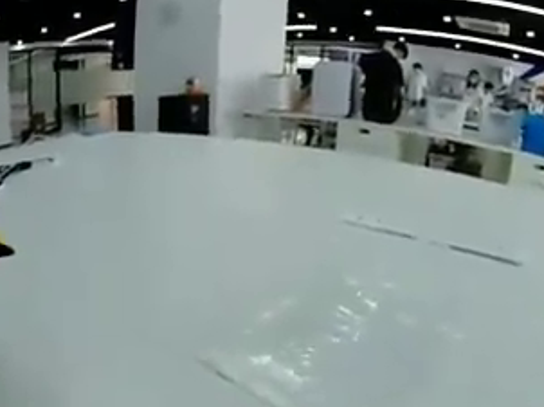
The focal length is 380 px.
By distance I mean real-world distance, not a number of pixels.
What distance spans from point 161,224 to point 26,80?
5.992m

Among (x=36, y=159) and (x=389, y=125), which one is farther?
(x=389, y=125)

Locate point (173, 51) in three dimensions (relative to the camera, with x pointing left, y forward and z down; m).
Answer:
(0.787, 2.794, -1.224)

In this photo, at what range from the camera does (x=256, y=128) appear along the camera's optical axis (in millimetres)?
3119

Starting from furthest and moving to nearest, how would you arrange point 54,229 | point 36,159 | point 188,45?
point 188,45, point 36,159, point 54,229

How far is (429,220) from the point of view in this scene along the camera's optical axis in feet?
2.097

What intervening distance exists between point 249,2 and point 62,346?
3032mm

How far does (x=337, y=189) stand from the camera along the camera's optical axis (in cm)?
80.5

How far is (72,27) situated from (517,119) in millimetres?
6157

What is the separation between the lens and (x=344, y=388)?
0.260 meters

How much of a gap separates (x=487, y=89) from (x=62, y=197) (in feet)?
20.784

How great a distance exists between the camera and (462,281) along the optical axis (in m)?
0.424

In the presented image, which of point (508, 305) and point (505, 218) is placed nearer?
point (508, 305)

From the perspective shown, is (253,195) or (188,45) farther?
(188,45)

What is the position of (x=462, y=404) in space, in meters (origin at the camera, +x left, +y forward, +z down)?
(-0.145, 0.234, 0.151)

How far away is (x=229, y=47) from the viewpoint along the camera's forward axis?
268.8 centimetres

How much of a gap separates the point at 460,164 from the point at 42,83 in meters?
6.268

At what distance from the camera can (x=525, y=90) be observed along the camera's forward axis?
194.76 inches

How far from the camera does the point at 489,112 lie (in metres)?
2.261

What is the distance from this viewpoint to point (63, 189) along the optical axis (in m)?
0.768

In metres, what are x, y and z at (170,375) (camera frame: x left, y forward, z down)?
(0.081, 0.267, 0.132)

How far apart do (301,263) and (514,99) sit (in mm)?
6209

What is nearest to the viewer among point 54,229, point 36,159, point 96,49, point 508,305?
point 508,305
